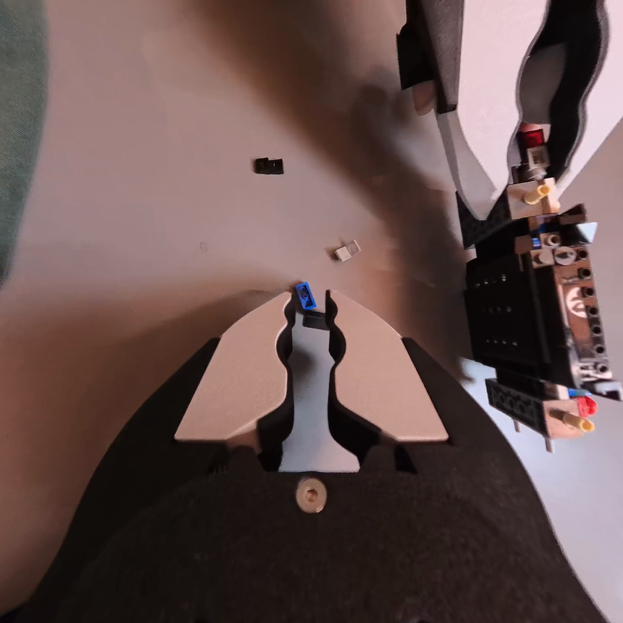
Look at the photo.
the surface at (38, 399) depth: 5.2 inches
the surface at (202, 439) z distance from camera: 2.5 inches
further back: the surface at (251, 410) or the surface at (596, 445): the surface at (596, 445)
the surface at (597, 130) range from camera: 4.2 inches
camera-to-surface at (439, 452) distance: 2.4 inches
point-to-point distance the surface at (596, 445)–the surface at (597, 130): 8.1 inches
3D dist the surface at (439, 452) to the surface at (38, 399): 7.2 inches
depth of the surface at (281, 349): 3.8 inches
